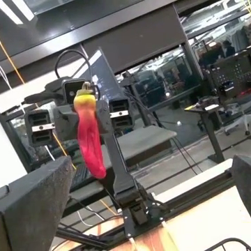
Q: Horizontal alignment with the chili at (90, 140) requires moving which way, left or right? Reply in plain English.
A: Pretty sure it's left.
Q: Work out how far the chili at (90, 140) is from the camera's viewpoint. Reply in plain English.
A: Depth: 32.9 cm.
